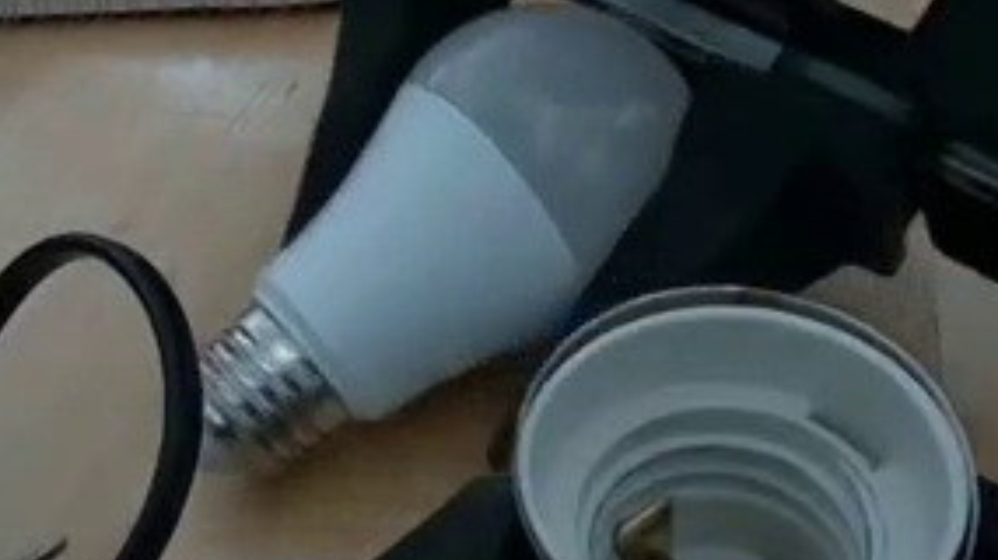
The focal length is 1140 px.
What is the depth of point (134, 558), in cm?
16.3
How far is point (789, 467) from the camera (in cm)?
10.6
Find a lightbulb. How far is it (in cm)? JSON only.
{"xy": [453, 246], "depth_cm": 16.7}
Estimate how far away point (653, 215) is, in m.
0.168
